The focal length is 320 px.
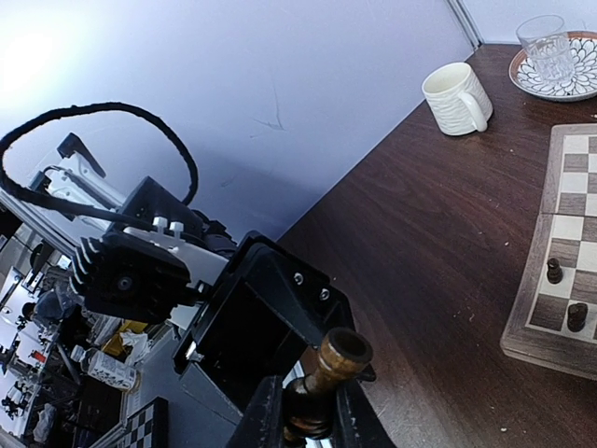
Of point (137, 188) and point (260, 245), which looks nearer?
point (260, 245)

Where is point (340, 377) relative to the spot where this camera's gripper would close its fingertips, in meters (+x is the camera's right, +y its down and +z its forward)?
(0.008, -0.013, -0.015)

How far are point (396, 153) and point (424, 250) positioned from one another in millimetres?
235

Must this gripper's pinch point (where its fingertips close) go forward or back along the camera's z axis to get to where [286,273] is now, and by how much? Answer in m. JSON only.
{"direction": "forward", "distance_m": 0.058}

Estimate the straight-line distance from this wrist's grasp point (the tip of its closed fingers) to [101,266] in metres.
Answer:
0.09

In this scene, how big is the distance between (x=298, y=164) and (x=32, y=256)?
73.1 centimetres

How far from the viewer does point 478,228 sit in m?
0.34

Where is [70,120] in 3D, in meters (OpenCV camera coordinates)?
(-0.449, -0.194, 0.476)

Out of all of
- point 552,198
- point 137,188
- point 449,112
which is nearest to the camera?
point 137,188

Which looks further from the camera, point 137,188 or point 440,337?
point 440,337

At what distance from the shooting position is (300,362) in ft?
1.30

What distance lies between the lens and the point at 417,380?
27.8cm

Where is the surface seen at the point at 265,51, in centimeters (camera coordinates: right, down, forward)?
(-7.1, -32.0, 53.7)

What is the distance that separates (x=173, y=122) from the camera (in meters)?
0.55

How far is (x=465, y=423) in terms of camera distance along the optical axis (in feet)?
0.71

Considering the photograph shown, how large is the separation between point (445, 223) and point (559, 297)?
0.622 ft

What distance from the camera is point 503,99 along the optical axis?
16.98 inches

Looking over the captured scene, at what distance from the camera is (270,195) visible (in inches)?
26.05

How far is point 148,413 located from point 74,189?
0.46m

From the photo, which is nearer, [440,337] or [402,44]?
[440,337]

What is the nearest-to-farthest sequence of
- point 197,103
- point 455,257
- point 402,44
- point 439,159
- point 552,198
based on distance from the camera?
point 552,198 → point 455,257 → point 439,159 → point 197,103 → point 402,44

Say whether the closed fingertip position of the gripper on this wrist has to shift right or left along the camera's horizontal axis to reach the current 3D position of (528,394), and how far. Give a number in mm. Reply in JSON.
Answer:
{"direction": "right", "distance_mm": 191}

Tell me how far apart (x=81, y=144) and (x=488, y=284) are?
50.6 centimetres

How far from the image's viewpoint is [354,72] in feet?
1.97

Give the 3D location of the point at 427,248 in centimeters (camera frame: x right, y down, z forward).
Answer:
(15.7, 3.4, 37.7)

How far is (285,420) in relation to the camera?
3.16 inches

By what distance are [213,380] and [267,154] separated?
1.731 feet
